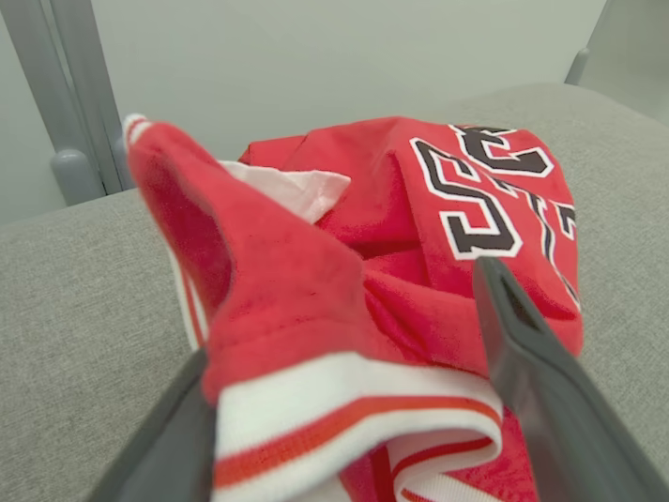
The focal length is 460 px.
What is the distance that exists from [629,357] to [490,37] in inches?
26.97

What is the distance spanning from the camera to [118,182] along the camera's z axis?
0.593m

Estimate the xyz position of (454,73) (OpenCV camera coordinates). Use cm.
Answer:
(21.1, -31.2, 78.3)

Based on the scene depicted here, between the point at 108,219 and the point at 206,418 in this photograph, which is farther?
the point at 108,219

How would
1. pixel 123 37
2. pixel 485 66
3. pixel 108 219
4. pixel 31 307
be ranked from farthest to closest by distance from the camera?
pixel 485 66
pixel 123 37
pixel 108 219
pixel 31 307

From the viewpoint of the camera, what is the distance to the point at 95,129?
0.540m

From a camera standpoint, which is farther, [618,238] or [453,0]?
[453,0]

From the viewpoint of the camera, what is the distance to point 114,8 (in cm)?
47.3

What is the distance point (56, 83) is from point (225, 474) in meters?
0.542

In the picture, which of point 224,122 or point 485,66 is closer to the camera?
point 224,122

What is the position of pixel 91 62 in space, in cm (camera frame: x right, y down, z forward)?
(-25.6, -20.0, 49.5)

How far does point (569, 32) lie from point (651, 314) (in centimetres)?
81.5

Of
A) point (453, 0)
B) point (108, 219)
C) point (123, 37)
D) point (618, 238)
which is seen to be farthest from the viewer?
point (453, 0)

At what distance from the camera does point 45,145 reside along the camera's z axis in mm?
521

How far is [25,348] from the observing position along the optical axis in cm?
22.0

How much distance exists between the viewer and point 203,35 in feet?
1.749

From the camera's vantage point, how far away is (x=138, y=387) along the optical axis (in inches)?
8.25

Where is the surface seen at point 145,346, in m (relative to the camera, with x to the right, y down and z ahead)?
(-0.090, 0.046, 0.226)

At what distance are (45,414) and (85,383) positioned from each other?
1.9 cm

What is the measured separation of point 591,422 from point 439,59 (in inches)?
30.54

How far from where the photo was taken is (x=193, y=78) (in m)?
0.560

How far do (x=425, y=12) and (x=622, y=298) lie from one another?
1.800 feet

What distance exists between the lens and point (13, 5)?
0.428 metres
